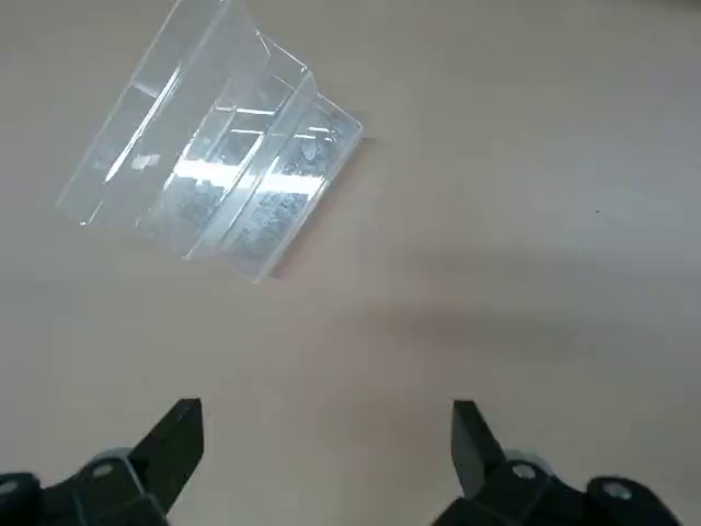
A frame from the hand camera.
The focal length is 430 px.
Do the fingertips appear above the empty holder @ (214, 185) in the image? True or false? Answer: false
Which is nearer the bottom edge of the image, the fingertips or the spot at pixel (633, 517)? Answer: the spot at pixel (633, 517)
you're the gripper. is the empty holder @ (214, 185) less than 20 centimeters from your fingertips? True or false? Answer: false
